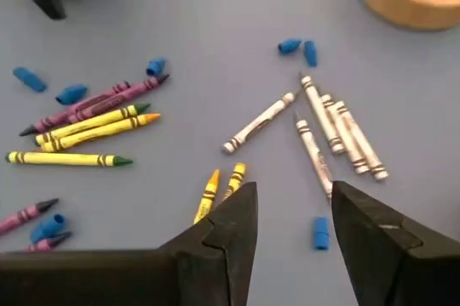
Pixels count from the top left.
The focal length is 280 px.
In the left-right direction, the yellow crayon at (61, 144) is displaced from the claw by 17.6cm left.
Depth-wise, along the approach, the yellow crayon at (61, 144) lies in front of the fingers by 10.9cm.
